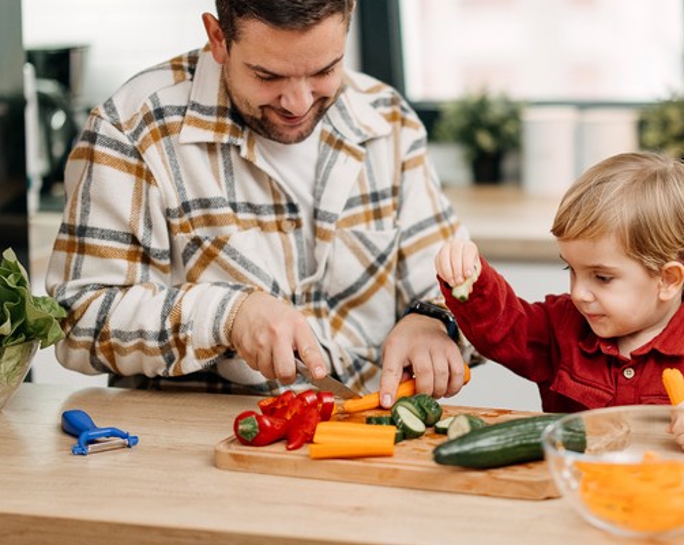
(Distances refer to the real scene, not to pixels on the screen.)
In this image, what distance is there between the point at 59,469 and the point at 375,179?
858 mm

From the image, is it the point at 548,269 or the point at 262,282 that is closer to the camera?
the point at 262,282

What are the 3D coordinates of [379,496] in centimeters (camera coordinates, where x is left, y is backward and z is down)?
(-5, -172, 27)

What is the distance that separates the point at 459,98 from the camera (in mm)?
4342

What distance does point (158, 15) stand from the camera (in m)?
4.19

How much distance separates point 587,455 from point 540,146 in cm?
262

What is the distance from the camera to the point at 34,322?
2074 mm

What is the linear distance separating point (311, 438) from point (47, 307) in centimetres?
52

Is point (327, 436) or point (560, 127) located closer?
point (327, 436)

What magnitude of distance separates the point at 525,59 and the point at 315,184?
2103 mm

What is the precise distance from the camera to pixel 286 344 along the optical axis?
2028 mm

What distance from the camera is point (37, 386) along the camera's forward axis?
2.29m

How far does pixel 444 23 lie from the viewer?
14.6 feet

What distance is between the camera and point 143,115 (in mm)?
2340

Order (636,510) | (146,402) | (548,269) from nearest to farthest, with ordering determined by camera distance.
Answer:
(636,510)
(146,402)
(548,269)

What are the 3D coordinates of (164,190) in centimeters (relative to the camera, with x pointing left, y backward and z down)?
(29, -232, -14)

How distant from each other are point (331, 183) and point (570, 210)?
22.0 inches

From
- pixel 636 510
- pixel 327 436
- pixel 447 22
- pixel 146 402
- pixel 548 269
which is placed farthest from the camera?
pixel 447 22

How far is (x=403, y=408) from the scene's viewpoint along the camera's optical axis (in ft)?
6.27

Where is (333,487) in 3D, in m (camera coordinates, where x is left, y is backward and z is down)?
(0.01, -1.76, 0.27)

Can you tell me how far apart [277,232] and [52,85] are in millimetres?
1852

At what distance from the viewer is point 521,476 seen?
1700 millimetres

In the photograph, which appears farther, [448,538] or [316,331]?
[316,331]
